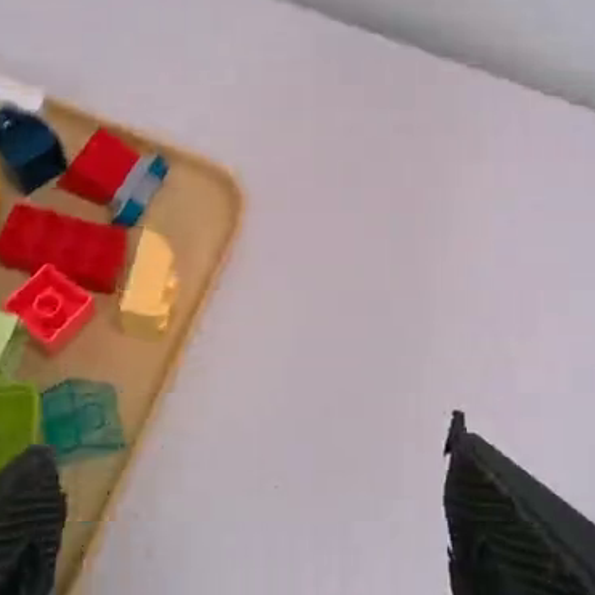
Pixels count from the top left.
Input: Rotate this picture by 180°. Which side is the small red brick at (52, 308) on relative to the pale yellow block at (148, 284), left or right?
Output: Right.
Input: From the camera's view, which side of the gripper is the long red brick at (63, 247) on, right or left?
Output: Left.
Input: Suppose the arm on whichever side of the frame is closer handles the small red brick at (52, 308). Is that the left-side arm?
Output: Yes.
